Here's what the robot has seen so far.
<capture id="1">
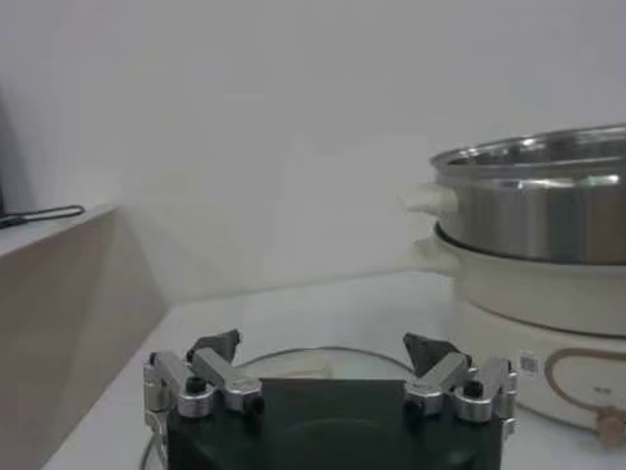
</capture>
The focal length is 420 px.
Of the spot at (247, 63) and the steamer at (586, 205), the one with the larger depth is the spot at (247, 63).
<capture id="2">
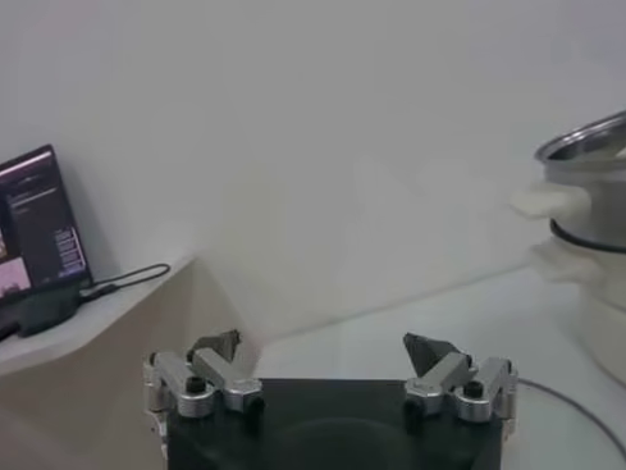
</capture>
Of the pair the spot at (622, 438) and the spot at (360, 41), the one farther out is the spot at (360, 41).
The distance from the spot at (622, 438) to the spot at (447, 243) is 406 mm.
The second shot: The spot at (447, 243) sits 721 mm from the camera.
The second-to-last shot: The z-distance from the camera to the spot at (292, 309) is 683 mm.
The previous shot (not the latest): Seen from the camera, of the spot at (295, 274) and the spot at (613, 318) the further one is the spot at (295, 274).
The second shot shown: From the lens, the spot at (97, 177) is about 769 mm away.
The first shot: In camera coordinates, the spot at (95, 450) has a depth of 430 mm.
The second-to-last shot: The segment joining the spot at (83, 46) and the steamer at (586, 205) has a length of 777 mm.
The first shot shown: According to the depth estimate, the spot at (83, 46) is 710 mm from the camera.
